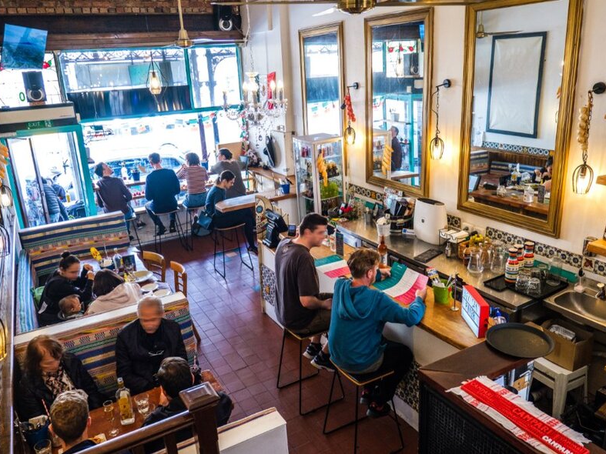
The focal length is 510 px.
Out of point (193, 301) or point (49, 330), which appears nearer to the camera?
point (49, 330)

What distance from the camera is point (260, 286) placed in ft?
19.5

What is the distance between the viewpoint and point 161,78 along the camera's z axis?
8739 millimetres

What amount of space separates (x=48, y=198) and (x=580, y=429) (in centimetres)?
740

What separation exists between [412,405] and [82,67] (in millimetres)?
7164

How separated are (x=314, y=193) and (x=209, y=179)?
9.62ft

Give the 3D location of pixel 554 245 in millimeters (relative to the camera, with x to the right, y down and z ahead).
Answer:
(2130, 160, 4317)

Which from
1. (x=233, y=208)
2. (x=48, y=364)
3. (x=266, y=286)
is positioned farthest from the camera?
(x=233, y=208)

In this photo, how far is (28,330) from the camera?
4.15 m

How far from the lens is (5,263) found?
438 centimetres

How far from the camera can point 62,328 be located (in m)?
3.74

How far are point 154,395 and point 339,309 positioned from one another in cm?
138

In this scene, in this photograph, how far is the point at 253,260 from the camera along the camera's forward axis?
773 cm

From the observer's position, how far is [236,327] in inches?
224

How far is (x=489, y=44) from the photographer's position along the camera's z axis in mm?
4569

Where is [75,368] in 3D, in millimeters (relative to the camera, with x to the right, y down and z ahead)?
(-1582, 984, 3561)

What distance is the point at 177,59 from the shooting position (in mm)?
8801

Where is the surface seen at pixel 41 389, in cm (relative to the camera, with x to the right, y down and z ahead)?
(-172, 107, 335)

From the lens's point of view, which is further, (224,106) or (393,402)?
(224,106)

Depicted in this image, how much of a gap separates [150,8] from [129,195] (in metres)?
2.96

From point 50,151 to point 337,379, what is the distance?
19.5 ft

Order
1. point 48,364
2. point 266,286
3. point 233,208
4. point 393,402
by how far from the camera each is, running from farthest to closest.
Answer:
1. point 233,208
2. point 266,286
3. point 393,402
4. point 48,364

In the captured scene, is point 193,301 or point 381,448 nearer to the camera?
point 381,448
